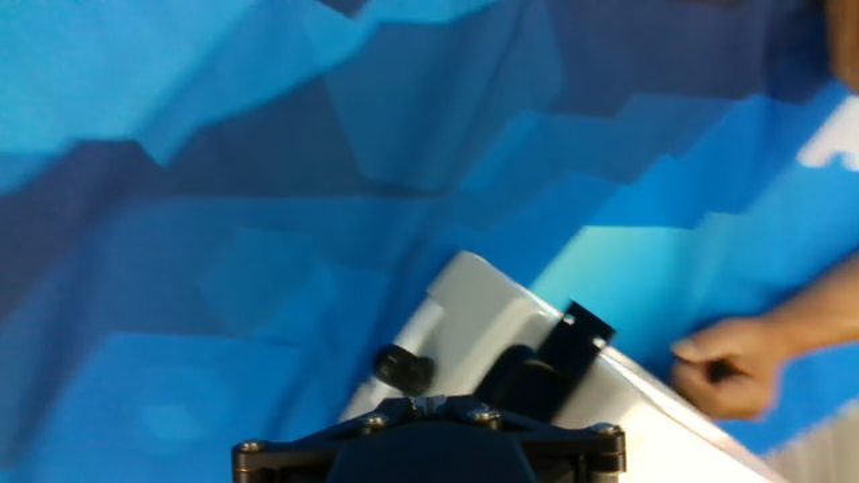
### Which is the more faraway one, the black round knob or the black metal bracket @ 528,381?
the black round knob

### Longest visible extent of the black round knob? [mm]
approx. 38 millimetres

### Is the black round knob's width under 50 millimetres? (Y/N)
Y

